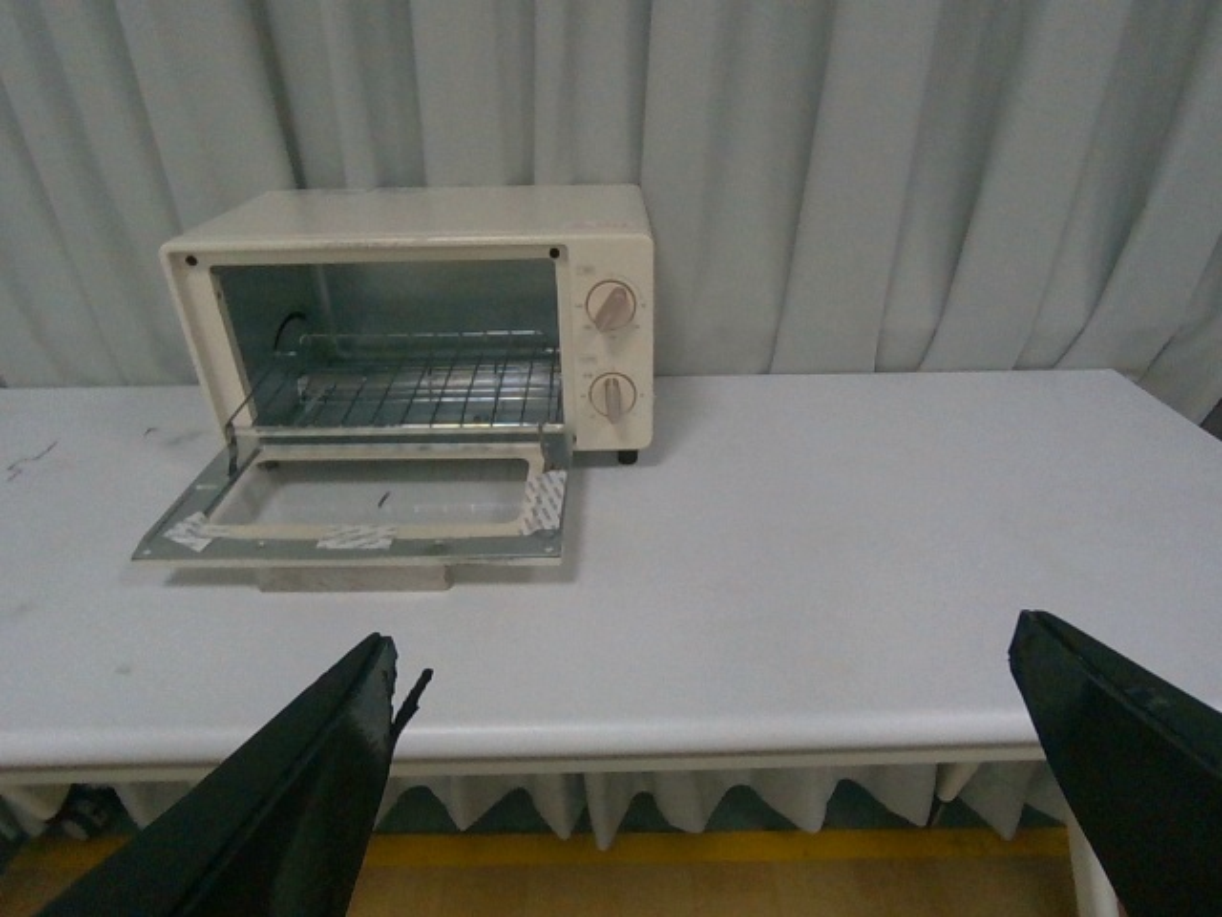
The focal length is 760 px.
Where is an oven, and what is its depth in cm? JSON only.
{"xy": [409, 352], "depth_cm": 76.9}
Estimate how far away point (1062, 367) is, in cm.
82.8
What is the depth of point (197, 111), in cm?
65.0
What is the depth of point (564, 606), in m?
0.512
